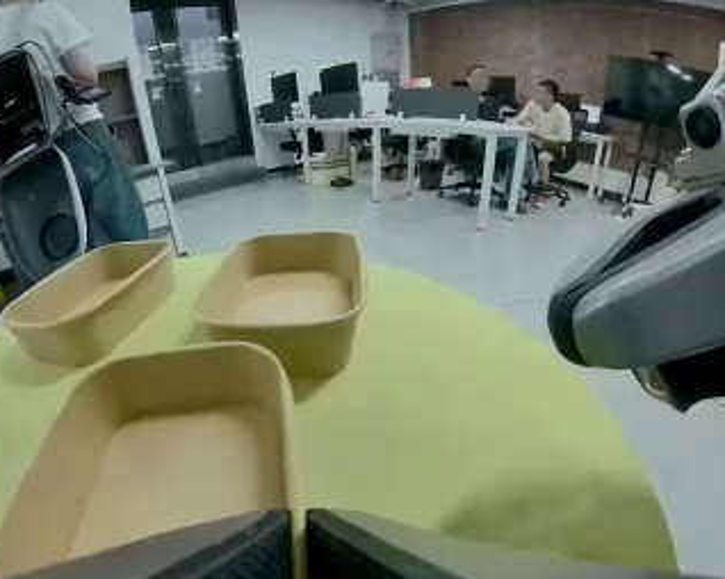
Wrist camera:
- Estimate the distance that separates pixel (406, 397) and pixel (564, 199). [mm] No need to be exact.
= 4149
- Need depth of pixel (46, 333) from the camera. [mm] No need to be exact.
= 183
- Can you tell if pixel (108, 201) is more than 500 mm away from the camera? Return a boolean.
= true
- Does pixel (466, 142) fall at a range of less than 2000 mm from the camera? Return a boolean.
= false
- Please estimate how far pixel (46, 333) lies from pixel (108, 201). [mm] No need to be exact.
= 1150
- Which is at a greater distance from the camera, pixel (406, 397) or pixel (564, 199)?
= pixel (564, 199)
- Say whether pixel (87, 156) sits closer to the lens than pixel (557, 131) does. Return a boolean.
= true
